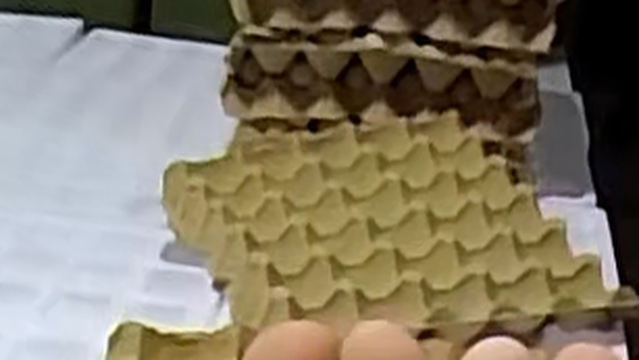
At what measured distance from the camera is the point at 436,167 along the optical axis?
1.144m

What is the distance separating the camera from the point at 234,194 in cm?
107.1

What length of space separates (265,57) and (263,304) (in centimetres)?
39.3

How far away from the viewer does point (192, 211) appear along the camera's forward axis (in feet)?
3.523

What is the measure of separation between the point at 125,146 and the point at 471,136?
34.4cm

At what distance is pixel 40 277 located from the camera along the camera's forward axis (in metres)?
0.991

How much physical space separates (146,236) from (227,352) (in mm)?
468

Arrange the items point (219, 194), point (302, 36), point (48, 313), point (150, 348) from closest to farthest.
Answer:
point (150, 348), point (48, 313), point (219, 194), point (302, 36)

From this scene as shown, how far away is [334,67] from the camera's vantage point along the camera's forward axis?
49.74 inches

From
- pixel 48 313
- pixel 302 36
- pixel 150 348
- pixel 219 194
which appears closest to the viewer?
pixel 150 348

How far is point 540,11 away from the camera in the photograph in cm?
127.5

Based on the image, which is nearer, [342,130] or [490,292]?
[490,292]

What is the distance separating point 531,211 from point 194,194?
287mm

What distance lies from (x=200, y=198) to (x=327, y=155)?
0.455 feet

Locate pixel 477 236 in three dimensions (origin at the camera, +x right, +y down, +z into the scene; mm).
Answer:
(129, 46, 1027)

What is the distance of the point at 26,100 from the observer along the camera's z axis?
1333 millimetres

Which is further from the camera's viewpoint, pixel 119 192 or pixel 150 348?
pixel 119 192

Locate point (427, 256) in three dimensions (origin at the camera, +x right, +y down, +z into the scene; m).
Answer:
(0.085, 0.060, 0.992)

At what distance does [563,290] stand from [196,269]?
0.943ft

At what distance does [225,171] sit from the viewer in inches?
43.61

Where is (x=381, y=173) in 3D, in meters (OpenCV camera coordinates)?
(0.055, -0.006, 1.124)

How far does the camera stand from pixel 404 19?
1244mm
